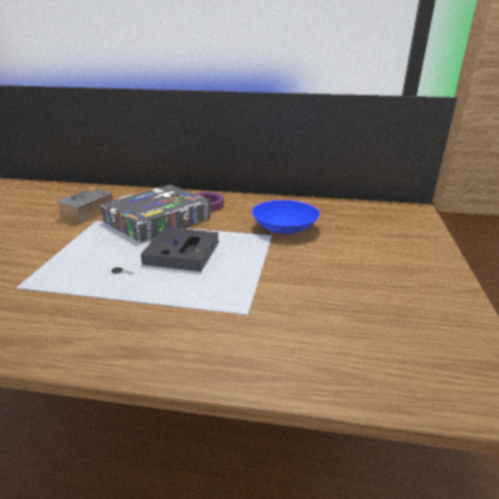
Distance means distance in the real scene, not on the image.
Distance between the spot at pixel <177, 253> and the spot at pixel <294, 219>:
39.3 cm
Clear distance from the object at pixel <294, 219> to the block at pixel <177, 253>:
11.2 cm
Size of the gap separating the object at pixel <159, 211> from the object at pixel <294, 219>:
12.6 cm
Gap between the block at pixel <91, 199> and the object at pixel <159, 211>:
4.8 cm
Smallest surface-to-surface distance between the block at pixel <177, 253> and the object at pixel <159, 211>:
1.6 cm
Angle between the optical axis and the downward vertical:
63 degrees
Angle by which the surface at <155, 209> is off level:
1 degree
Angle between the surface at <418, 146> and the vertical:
0 degrees
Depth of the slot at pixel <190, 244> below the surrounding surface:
2.2 cm
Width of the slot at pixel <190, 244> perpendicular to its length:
3.2 cm
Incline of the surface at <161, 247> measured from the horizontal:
3 degrees
